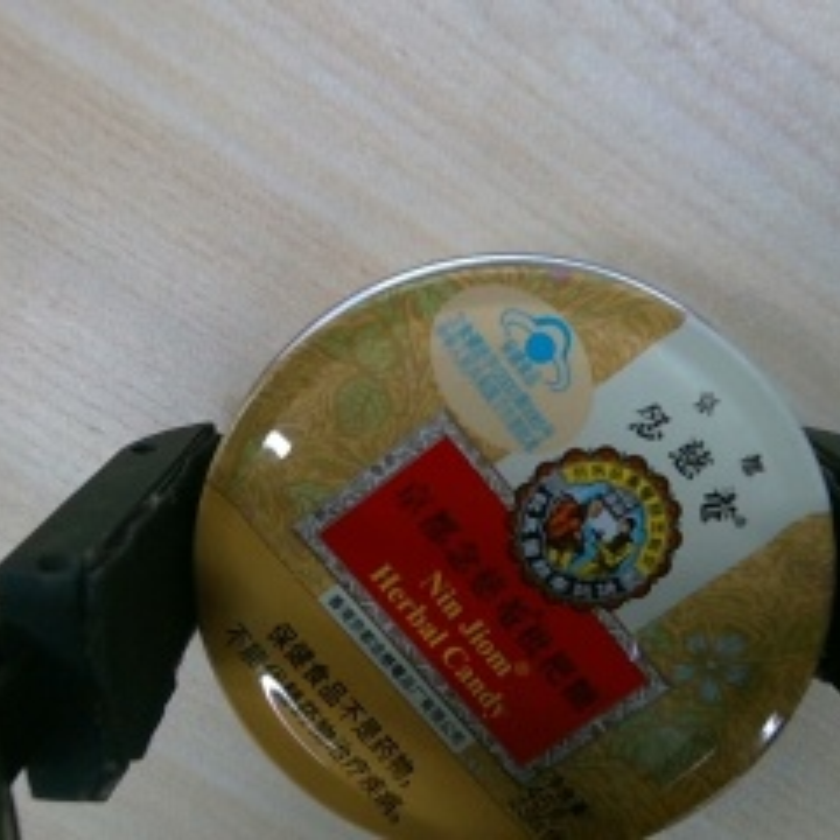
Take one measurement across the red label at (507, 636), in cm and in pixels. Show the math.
Physical size ≈ 3.1 cm
Endpoints: (383, 485), (580, 726)
Size in pixels = √((580 - 383)² + (726 - 485)²) = 311 px
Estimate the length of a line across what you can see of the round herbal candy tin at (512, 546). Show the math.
Physical size ≈ 6.0 cm
Endpoints: (197, 546), (831, 546)
Size in pixels = 831 - 197 = 634 px
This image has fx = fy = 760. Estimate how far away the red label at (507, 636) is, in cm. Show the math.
Distance from the camera = focal length · physical size / size in pixels = 760 · 3.1 / 311 = 7.6 cm
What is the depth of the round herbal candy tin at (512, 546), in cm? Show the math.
Distance from the camera = focal length · physical size / size in pixels = 760 · 6.0 / 634 = 7.2 cm
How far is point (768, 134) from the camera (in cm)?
9.4
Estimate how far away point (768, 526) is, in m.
0.07
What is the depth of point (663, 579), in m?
0.07
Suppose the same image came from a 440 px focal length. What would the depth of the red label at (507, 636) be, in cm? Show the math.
Distance from the camera = focal length · physical size / size in pixels = 440 · 3.1 / 311 = 4.4 cm
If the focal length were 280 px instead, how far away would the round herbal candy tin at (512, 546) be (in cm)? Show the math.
Distance from the camera = focal length · physical size / size in pixels = 280 · 6.0 / 634 = 2.6 cm
